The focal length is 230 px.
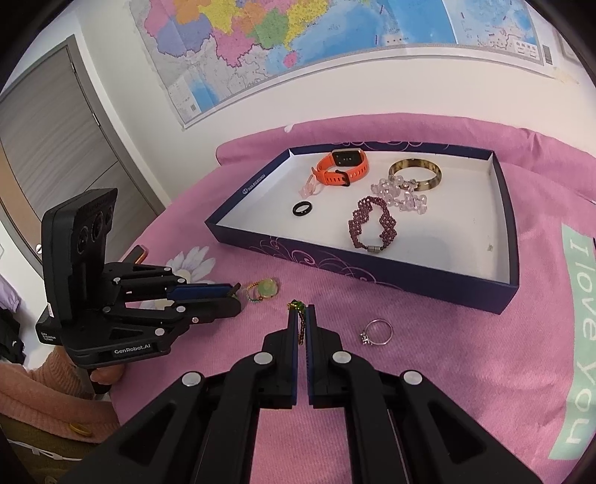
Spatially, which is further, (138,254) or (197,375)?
(138,254)

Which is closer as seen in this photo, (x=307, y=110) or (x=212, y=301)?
(x=212, y=301)

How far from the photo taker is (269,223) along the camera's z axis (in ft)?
0.84

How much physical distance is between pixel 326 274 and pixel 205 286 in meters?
0.10

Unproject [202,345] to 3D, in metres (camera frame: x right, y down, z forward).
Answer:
(-0.083, 0.075, 0.171)

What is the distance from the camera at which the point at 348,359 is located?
0.254 ft

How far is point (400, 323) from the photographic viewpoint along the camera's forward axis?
0.428 feet

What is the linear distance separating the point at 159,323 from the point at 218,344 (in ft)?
0.17

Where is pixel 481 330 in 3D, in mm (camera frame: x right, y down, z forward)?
(112, 45, 102)

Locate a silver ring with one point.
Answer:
[376,332]

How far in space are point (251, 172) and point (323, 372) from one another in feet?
1.32

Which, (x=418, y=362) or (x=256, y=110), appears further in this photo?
(x=256, y=110)

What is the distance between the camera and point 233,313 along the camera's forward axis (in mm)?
177

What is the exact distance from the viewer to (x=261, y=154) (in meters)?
0.48

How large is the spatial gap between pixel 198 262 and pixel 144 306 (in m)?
0.10

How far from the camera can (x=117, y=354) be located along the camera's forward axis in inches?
3.92

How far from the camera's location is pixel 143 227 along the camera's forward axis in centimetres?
119.3

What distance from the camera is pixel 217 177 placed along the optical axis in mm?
466
